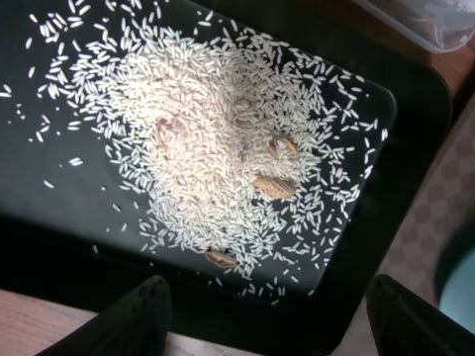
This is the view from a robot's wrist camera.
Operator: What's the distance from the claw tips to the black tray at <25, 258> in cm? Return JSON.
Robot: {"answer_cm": 16.5}
